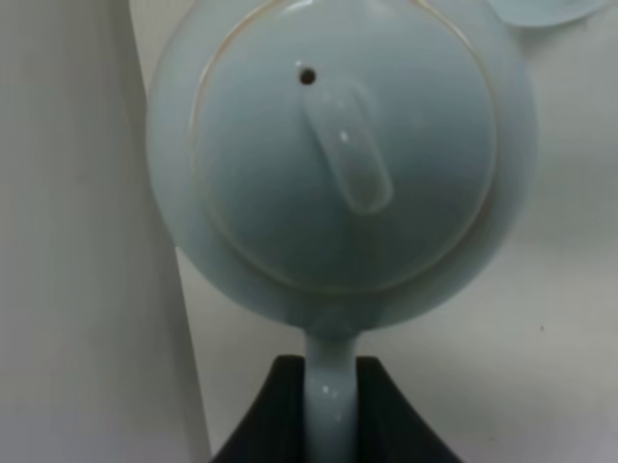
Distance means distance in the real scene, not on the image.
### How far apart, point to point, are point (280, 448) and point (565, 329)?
13.7 cm.

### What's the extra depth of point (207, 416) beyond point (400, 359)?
5.9 cm.

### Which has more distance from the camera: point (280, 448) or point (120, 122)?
Point (120, 122).

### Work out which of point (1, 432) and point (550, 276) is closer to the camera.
Point (550, 276).

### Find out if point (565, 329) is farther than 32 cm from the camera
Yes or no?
No.

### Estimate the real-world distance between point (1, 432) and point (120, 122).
16.5 cm.

